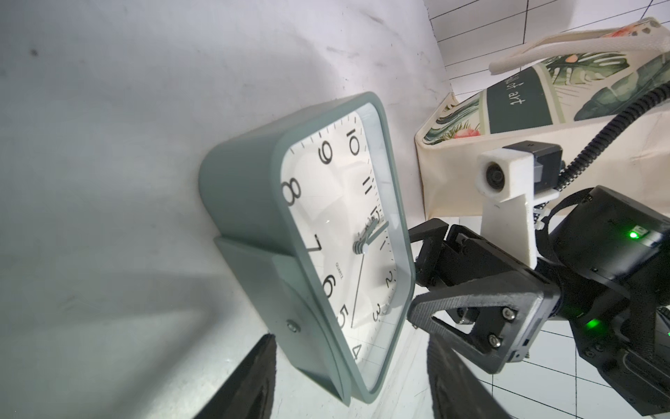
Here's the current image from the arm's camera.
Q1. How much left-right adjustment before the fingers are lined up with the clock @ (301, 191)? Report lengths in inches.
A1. 0.7 inches left

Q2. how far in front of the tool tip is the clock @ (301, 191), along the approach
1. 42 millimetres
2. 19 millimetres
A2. 2.

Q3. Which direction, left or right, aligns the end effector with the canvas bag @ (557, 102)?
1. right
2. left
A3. 1.

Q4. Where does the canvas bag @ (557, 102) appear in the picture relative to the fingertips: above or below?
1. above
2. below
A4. 1.

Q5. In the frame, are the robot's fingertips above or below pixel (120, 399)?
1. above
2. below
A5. 1.

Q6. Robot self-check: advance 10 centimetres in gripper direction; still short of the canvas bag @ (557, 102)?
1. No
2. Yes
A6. 2.

